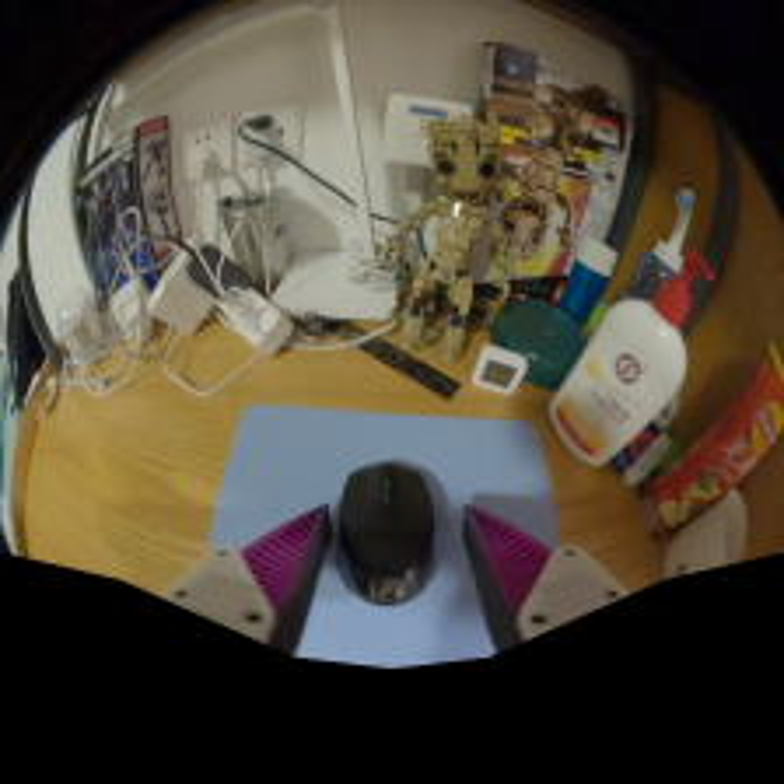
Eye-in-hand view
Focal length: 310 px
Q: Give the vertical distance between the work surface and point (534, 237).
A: About 10.0 centimetres
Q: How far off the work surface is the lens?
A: About 21.5 centimetres
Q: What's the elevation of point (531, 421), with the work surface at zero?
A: About 0.0 centimetres
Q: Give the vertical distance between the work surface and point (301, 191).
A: About 11.6 centimetres
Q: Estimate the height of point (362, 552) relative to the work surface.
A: About 3.5 centimetres
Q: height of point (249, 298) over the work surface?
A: About 3.9 centimetres
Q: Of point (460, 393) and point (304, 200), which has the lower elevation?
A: Point (460, 393)
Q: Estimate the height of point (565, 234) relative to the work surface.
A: About 11.6 centimetres
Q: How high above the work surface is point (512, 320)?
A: About 3.2 centimetres
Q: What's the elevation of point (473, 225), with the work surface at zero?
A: About 11.9 centimetres
